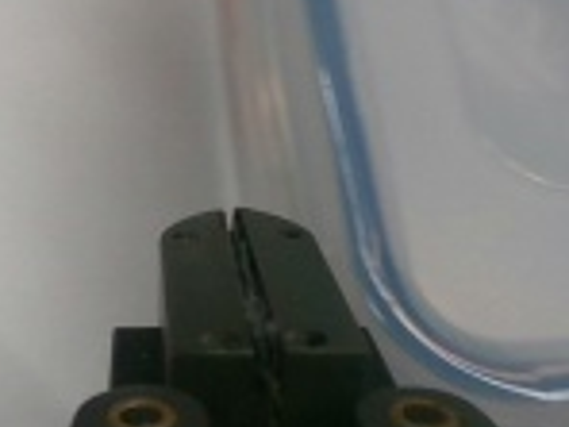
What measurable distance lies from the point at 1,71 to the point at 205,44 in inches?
1.93

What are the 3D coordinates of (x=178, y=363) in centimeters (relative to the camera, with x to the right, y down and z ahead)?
(-1.0, 1.4, 7.9)

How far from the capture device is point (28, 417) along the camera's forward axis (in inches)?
5.88

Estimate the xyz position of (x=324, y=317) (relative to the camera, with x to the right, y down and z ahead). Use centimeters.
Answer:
(0.4, 1.1, 8.6)

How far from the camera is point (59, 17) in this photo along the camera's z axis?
19.6cm

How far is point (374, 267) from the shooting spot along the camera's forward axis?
0.177 m

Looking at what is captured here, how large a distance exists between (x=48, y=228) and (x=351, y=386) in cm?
10.5

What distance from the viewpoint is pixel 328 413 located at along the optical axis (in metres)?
0.080

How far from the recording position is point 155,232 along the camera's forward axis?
0.572 feet

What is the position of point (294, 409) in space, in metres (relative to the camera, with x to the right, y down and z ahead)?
(0.001, 0.018, 0.079)

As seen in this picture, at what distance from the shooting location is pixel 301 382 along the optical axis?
79 mm

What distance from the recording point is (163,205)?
7.00 inches

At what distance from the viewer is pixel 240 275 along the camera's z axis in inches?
3.79

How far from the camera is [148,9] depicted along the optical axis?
0.668ft
